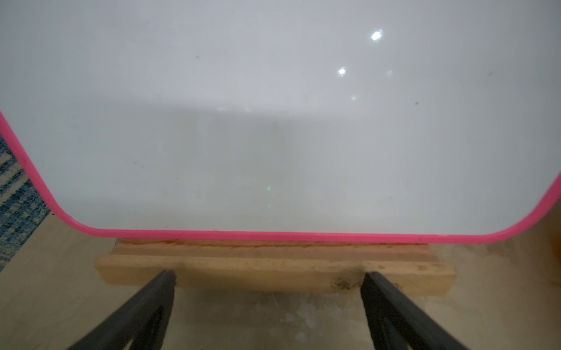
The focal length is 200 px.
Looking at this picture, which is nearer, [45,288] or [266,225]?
[266,225]

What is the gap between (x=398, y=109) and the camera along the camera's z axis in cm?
7.9

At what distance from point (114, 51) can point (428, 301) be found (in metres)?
0.222

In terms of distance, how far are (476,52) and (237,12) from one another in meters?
0.085

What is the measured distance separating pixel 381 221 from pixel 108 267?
0.151 m

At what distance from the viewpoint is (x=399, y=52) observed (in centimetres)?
7.0

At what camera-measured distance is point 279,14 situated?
6.6cm

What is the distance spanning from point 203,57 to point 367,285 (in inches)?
4.54

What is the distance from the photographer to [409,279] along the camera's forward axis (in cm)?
9.9

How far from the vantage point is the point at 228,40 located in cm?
7.0

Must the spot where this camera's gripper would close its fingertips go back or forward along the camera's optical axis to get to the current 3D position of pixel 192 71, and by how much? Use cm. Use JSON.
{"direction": "back", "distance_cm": 2.0}

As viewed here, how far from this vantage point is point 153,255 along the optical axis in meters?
0.109

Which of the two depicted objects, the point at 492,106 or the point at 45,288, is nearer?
the point at 492,106

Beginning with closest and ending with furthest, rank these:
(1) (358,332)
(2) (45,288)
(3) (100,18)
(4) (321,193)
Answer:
(3) (100,18)
(4) (321,193)
(1) (358,332)
(2) (45,288)

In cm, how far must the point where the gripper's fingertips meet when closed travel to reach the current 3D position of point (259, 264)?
1.2

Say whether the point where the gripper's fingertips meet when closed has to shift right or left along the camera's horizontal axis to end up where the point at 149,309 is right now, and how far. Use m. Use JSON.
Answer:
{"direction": "left", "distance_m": 0.047}

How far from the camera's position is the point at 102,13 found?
0.221ft

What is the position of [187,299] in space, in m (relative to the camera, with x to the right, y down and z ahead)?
(-0.064, 0.090, 0.146)

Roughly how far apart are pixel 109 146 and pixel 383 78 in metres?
0.122

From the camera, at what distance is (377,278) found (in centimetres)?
8.5

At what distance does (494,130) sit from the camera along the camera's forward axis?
81mm

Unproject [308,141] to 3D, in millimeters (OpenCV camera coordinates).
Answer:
(15, -12, 86)

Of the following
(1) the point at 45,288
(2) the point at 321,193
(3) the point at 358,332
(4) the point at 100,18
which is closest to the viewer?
(4) the point at 100,18

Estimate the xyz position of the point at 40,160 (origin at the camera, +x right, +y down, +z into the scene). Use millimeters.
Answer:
(-116, -5, 97)

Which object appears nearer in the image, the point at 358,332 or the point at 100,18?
the point at 100,18

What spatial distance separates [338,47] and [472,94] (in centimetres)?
5.6

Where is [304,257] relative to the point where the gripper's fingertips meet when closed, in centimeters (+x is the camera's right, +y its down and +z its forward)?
(1.7, -0.6, 1.1)
